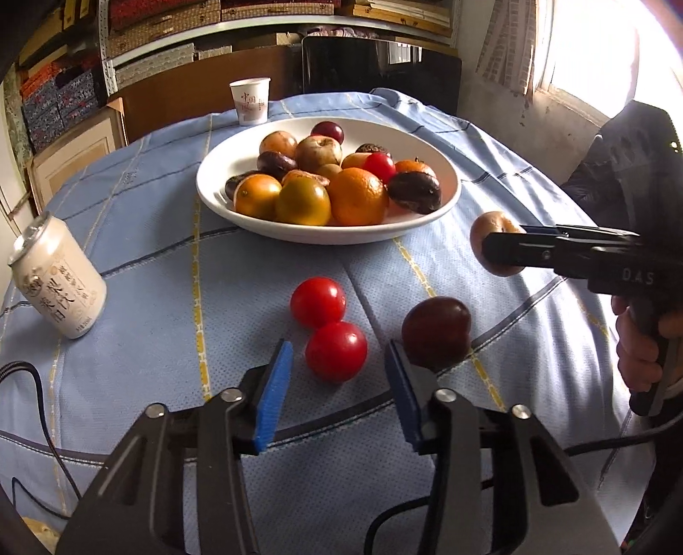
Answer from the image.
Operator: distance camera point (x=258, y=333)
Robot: ~15.1 cm
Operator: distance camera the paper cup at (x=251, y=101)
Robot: ~35.3 cm
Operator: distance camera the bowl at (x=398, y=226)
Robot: ~16.1 cm
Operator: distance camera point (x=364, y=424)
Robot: ~12.1 cm
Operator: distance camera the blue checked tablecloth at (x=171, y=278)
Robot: ~17.3 cm
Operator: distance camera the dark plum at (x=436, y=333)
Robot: ~12.5 cm
